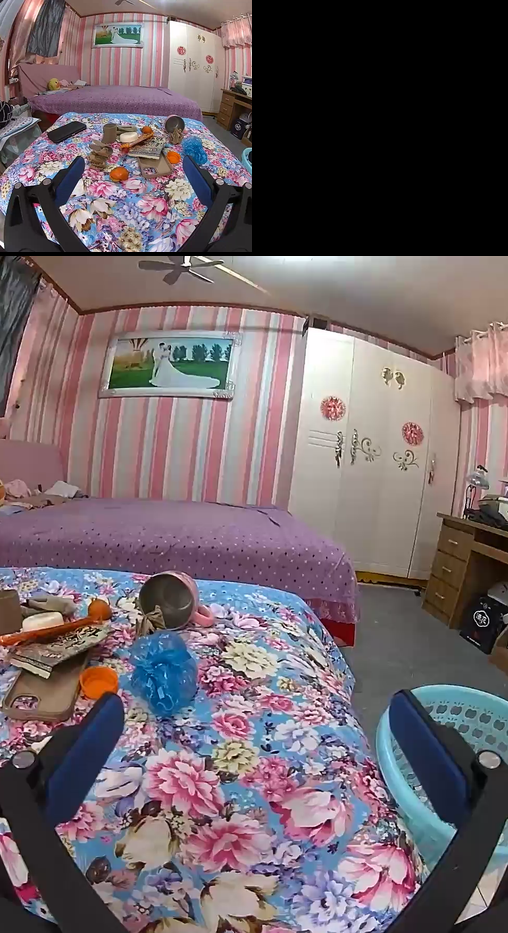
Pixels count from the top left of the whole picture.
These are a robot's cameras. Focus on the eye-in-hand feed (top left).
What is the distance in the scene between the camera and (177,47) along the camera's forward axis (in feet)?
6.43

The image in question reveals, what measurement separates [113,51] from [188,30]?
1.93 metres

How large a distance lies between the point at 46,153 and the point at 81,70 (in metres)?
3.15

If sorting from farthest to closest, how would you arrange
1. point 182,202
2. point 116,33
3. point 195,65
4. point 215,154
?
point 116,33
point 195,65
point 215,154
point 182,202

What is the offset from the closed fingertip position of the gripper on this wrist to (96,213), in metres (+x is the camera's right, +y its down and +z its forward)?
(-0.060, 0.117, 0.029)

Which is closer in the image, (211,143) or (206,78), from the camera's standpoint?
(211,143)

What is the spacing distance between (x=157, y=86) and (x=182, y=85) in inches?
30.25

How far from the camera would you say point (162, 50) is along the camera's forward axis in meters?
2.52

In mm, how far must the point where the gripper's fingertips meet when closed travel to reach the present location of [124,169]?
128

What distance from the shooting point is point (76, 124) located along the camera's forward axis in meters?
0.46

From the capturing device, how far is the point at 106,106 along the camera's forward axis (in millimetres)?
1126

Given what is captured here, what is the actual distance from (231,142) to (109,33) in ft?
11.57

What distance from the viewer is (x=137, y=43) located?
8.150 ft

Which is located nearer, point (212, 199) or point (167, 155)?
point (212, 199)

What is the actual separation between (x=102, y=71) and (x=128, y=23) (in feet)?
5.02

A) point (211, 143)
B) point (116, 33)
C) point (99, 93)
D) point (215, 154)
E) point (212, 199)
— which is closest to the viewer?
point (212, 199)

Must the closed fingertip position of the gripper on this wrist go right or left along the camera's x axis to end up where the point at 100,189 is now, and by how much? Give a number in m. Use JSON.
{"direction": "left", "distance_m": 0.058}

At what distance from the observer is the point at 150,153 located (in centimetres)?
29.3

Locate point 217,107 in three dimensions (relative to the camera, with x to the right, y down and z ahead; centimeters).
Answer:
(228.3, -45.1, 234.2)

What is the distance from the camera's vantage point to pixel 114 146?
14.40 inches

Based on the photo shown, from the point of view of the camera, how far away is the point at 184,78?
7.239 ft

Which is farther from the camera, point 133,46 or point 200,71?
point 133,46

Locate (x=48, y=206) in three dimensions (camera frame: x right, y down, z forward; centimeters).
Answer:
(-4.2, 4.3, 4.3)

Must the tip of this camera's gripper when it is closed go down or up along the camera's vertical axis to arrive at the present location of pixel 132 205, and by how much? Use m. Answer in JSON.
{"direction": "down", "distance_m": 0.110}

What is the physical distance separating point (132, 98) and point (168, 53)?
1826 millimetres

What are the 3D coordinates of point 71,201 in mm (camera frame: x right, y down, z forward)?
(-104, 140, 175)

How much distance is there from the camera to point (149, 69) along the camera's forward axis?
2749mm
